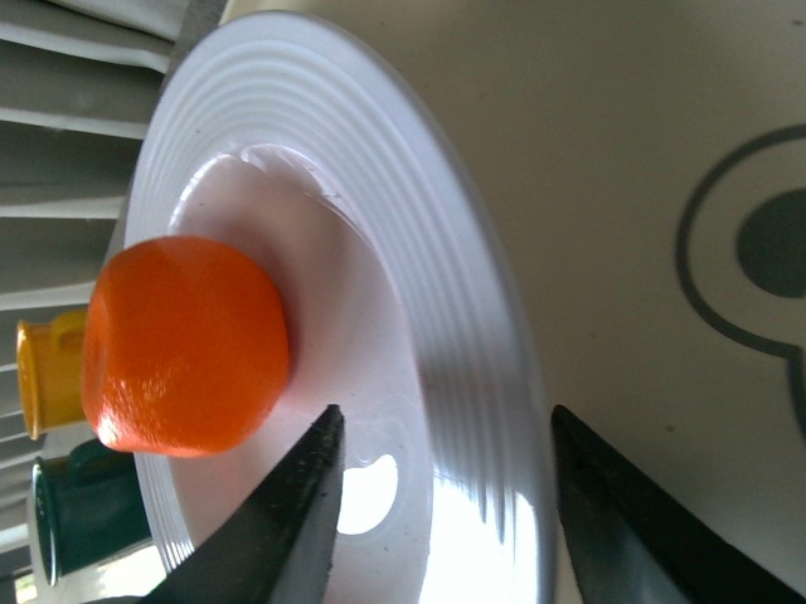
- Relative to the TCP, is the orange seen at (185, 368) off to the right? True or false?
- False.
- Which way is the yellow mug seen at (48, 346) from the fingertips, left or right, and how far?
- Left 22.0 centimeters.
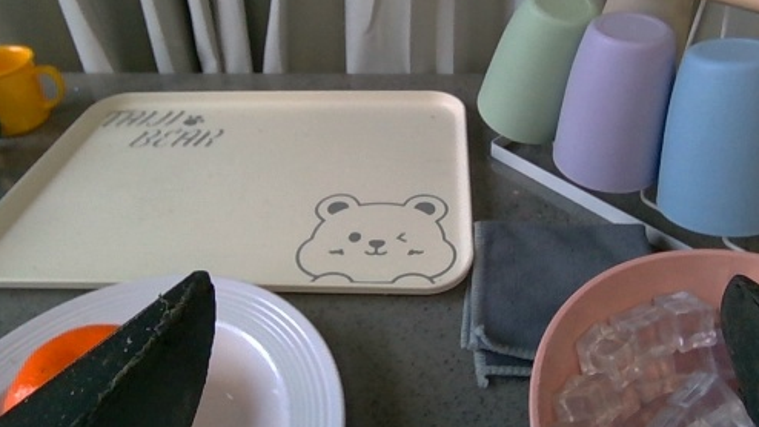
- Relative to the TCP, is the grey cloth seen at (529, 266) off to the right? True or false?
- True.
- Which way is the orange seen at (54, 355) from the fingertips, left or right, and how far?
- Left 18.7 centimeters.
